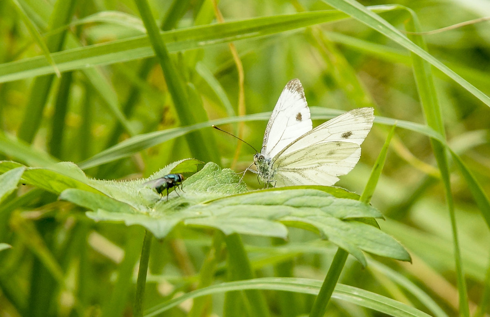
Do you think the green grass blade at pixel 181,131 or the metallic blue-green fly is closer to the camera? the metallic blue-green fly
